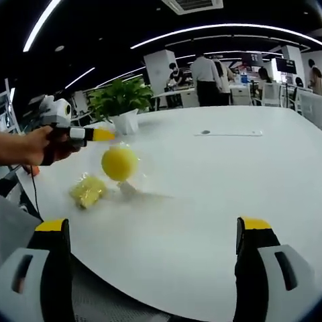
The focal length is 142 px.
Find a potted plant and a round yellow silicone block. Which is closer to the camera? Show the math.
Potted plant: at (118, 102), depth ≈ 68.9 cm
Round yellow silicone block: at (119, 163), depth ≈ 28.9 cm
Compare the depths: 28.9 < 68.9
Closer: round yellow silicone block
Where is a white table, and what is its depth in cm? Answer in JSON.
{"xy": [239, 175], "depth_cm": 30.1}
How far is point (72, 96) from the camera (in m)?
5.083
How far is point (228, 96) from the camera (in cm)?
216.7
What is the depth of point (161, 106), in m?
4.409
